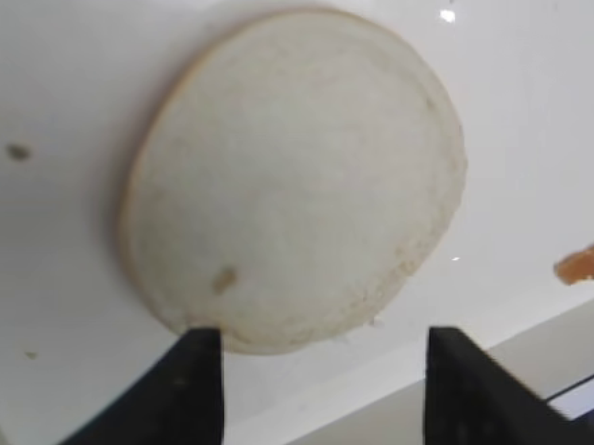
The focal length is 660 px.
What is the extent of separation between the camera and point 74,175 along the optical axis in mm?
156

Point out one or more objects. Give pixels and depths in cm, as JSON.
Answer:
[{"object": "small orange crumb", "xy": [586, 264], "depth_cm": 24.0}]

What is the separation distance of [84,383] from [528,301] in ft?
0.508

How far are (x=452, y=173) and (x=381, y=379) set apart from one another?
0.084m

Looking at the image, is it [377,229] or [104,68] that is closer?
[104,68]

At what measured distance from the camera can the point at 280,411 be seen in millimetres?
218

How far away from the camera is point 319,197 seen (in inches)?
6.58

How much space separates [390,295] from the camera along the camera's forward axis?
0.195m

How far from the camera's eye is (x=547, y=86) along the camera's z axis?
0.647ft

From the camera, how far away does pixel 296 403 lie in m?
0.219

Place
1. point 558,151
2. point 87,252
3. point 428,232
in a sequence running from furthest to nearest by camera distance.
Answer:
point 558,151
point 428,232
point 87,252

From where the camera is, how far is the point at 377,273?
18.7 cm

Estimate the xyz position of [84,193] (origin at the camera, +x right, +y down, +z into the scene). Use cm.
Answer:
(-5.0, -0.7, 15.8)

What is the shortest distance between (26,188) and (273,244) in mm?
59

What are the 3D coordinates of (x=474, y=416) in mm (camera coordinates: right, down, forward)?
(24, 26, 89)

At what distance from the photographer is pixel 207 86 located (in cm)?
14.9

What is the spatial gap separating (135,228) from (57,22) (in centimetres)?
4.7

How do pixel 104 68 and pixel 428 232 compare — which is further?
pixel 428 232
